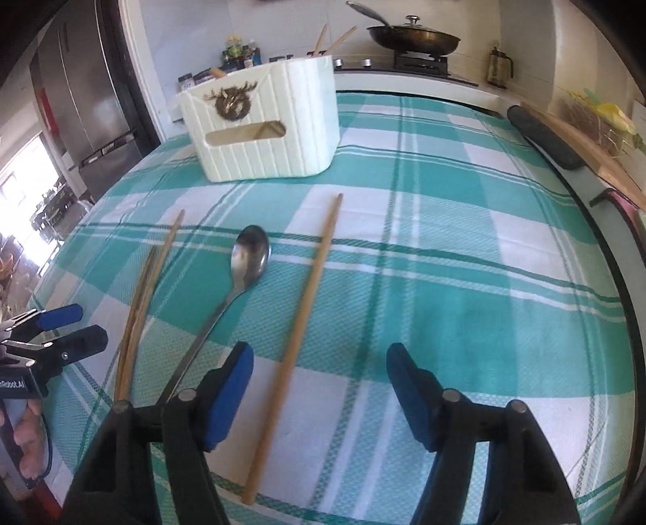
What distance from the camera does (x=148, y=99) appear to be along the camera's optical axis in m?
0.51

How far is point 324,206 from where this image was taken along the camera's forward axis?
210 millimetres

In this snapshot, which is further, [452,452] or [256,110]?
[256,110]

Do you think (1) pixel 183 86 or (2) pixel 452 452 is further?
(1) pixel 183 86

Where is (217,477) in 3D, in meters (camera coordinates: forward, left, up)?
(0.092, 0.054, -0.105)

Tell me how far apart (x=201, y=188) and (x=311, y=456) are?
297 millimetres

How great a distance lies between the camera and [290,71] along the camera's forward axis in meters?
0.15

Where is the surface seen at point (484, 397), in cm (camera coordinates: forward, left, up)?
(10.0, -8.9, -6.4)

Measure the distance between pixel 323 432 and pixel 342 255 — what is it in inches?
4.51

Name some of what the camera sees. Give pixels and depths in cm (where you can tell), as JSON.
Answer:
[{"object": "lidded pan", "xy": [413, 38]}, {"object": "spoon", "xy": [248, 258], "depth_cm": 16.0}, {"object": "single chopstick", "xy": [306, 291], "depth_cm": 15.7}, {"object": "paired chopsticks", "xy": [141, 299], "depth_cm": 16.9}]

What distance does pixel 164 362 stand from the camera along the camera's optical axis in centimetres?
13.5

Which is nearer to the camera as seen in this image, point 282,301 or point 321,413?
point 321,413

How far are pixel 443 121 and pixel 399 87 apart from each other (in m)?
0.22

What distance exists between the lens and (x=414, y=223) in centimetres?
18.5

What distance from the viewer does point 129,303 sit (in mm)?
171

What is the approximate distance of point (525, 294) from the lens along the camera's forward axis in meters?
0.13

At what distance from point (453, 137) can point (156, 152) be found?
61.9 cm

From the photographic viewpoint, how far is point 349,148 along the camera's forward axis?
279 mm
